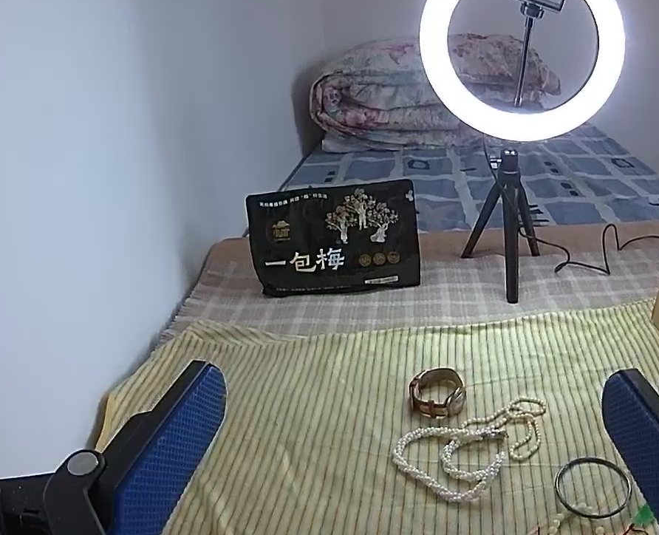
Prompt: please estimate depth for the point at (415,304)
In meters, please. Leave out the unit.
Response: 0.600

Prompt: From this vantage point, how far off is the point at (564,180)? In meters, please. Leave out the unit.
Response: 0.971

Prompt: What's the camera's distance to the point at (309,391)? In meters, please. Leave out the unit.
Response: 0.480

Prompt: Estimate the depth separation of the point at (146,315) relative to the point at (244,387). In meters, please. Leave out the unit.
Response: 0.096

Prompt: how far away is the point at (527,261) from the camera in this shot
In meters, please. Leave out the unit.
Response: 0.645

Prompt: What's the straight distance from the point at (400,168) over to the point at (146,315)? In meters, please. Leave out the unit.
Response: 0.773

